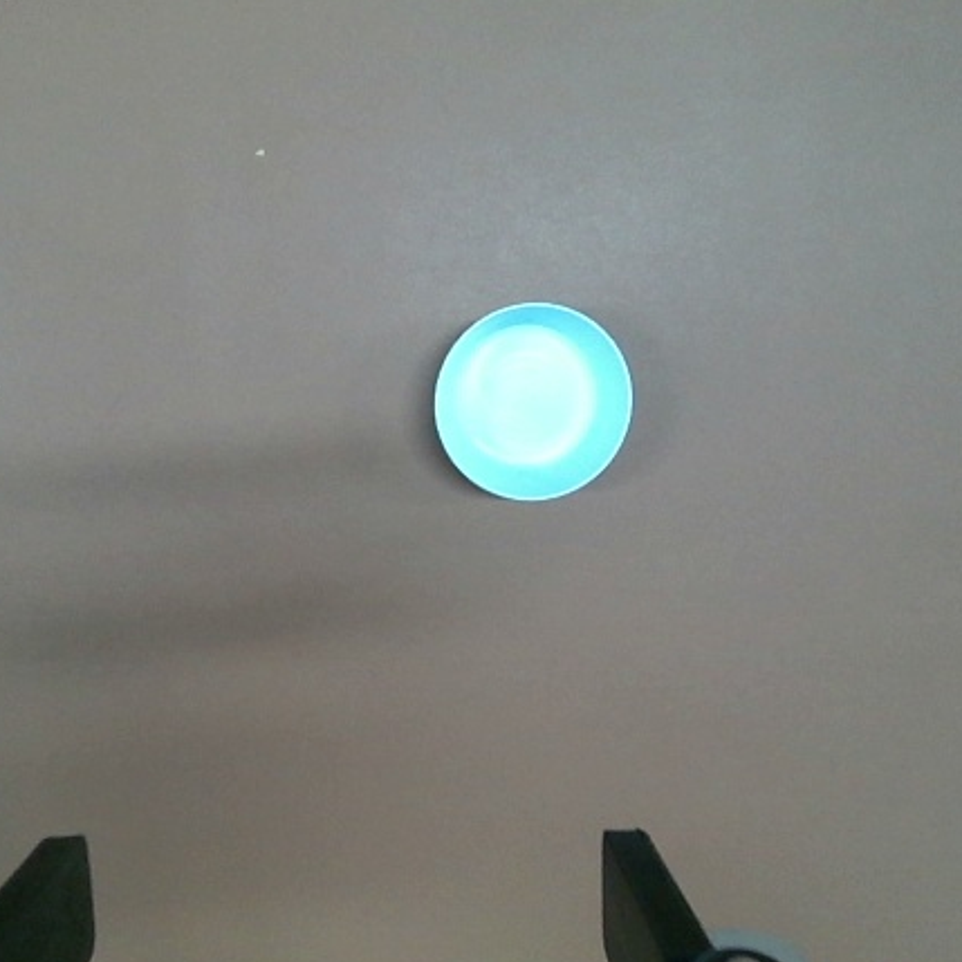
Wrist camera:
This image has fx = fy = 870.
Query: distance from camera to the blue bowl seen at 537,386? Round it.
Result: The blue bowl seen at 537,386 sits about 56 centimetres away.
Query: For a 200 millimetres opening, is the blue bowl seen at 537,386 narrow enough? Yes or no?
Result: Yes.
